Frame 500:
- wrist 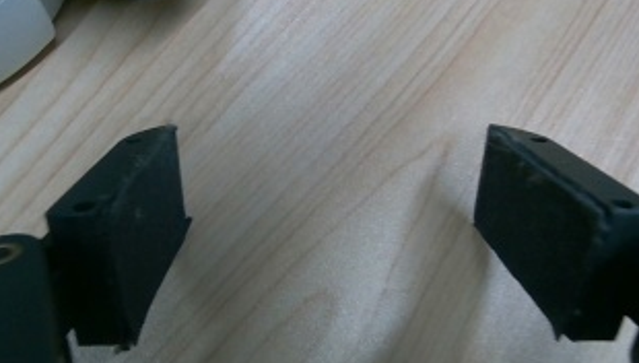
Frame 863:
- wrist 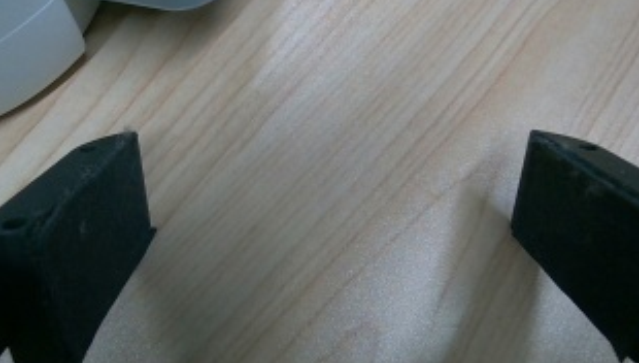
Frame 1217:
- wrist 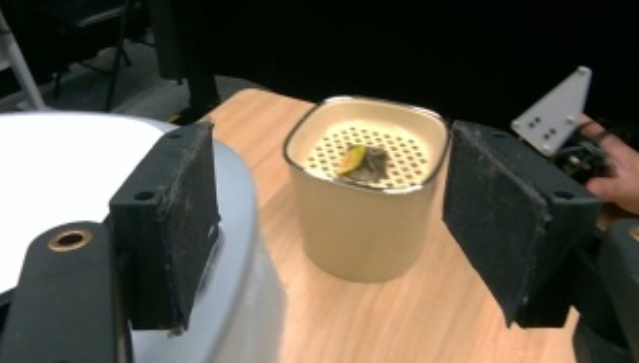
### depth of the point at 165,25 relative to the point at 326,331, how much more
1194 mm.

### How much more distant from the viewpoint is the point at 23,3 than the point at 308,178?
1571 mm.

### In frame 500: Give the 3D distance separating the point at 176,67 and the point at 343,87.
45 mm.

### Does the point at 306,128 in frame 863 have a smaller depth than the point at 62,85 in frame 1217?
Yes.

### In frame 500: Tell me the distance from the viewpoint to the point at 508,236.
87 mm.

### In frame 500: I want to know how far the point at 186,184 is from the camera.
105 mm.

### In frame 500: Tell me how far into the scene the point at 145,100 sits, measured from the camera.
112 mm.

